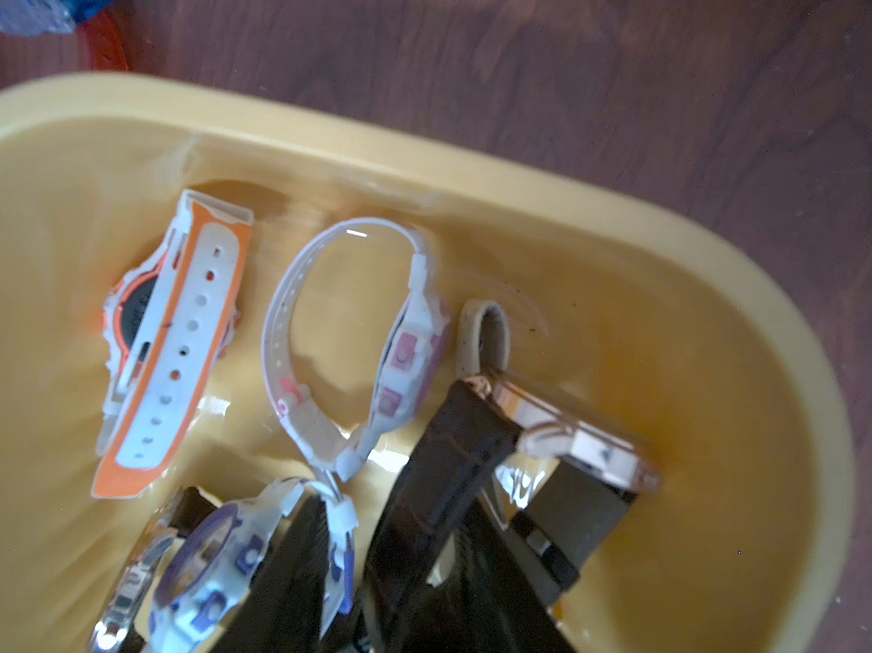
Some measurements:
I'm trying to aim at the white-and-pink watch at (402, 357) — tell me the sideways and up/down shift. Answer in a sentence. To face the white-and-pink watch at (402, 357) head-on, the hand should translate 0.000 m to the right and 0.032 m up.
